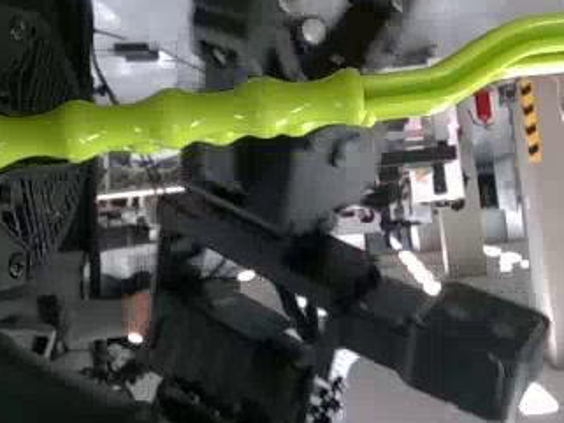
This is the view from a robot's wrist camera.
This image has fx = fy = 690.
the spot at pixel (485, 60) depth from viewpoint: 161 mm
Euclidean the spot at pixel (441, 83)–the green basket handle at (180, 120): 61 mm
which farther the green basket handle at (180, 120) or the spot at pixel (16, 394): the spot at pixel (16, 394)
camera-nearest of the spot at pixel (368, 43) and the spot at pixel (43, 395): the spot at pixel (368, 43)
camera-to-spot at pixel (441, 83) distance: 158 mm
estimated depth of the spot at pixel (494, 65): 162 mm
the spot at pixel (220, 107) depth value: 153 mm
